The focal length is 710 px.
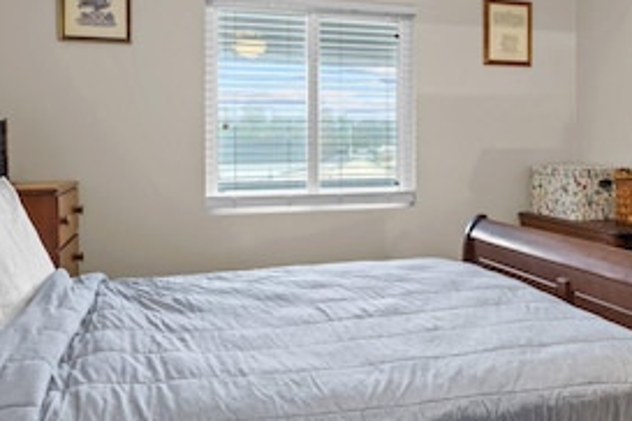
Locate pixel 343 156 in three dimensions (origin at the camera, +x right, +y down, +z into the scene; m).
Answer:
(0.18, -0.33, 4.15)

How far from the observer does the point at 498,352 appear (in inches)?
68.5

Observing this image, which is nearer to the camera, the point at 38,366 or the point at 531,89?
the point at 38,366

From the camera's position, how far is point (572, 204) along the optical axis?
12.6 ft

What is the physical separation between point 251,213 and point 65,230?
3.35ft

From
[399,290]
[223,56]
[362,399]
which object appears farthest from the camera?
[223,56]

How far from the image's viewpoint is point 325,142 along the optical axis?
4.11m

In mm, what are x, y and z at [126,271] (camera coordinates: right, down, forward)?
(-954, 296, 3849)

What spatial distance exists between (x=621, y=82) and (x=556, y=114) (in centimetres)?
52

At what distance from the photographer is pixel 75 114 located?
12.2 ft

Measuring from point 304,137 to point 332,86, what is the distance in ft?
1.11

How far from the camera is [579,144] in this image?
4400mm

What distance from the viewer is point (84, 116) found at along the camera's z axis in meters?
3.74

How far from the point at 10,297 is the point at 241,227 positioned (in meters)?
1.93

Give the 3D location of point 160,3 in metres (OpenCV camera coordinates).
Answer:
(-0.80, -1.10, 3.75)

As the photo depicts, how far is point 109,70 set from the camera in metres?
3.75

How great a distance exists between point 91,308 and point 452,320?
110 cm

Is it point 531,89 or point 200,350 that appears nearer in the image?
point 200,350

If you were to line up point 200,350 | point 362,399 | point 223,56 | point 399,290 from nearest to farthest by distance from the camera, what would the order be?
point 362,399
point 200,350
point 399,290
point 223,56

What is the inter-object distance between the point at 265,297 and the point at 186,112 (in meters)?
1.71

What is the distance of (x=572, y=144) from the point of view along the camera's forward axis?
442 centimetres

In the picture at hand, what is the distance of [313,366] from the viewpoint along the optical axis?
5.64ft

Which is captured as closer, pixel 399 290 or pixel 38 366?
pixel 38 366
